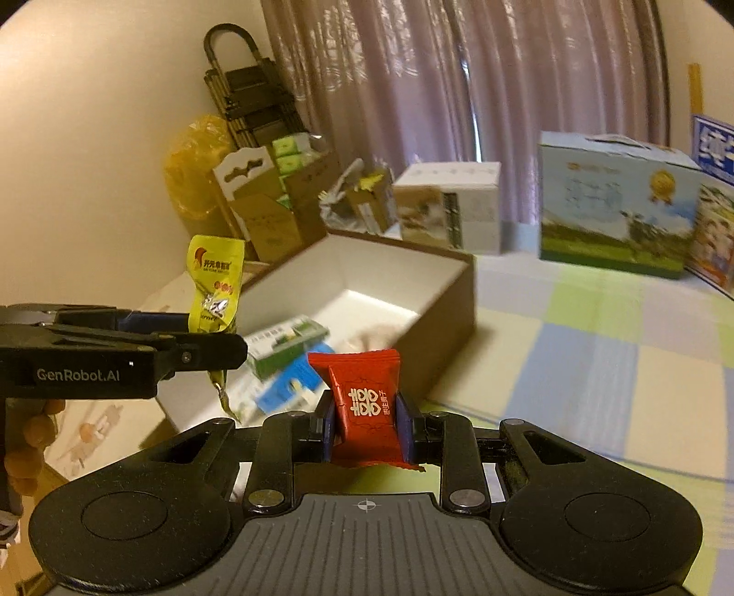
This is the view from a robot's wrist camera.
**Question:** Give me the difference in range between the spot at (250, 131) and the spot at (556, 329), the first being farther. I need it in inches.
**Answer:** 44.0 inches

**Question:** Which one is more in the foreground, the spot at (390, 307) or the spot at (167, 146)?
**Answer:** The spot at (390, 307)

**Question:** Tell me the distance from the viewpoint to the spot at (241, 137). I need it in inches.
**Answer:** 58.5 inches

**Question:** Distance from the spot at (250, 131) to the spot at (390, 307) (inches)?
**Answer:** 60.0 inches

